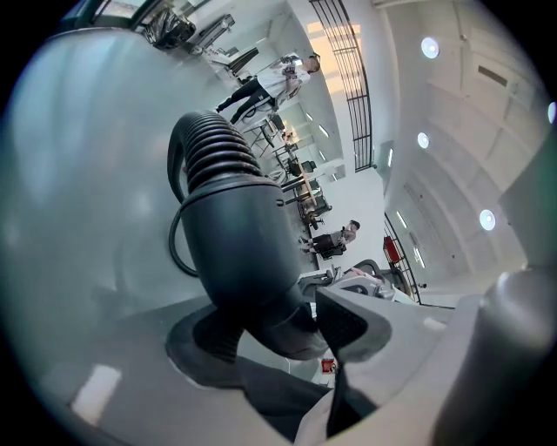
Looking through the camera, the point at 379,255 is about 11.6 ft away.
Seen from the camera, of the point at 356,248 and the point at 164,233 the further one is the point at 356,248.
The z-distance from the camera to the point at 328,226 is 15.2 ft.
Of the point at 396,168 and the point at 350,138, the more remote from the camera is the point at 396,168.
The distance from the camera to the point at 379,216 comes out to 13.0 ft.
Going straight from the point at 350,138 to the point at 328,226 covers 10.6 ft.
